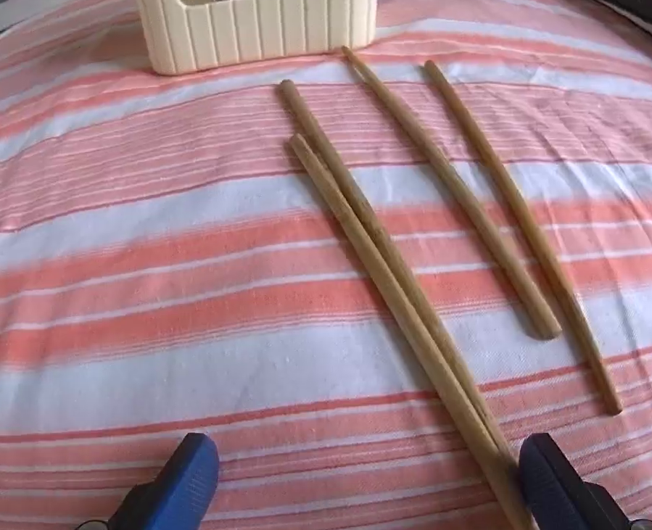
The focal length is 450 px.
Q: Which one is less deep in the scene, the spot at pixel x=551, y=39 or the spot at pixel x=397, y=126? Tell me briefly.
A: It looks like the spot at pixel x=397, y=126 is nearer.
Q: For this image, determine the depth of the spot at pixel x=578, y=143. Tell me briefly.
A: Close to 21.5 centimeters.
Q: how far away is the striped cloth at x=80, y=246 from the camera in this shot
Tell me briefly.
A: About 17.5 centimeters.
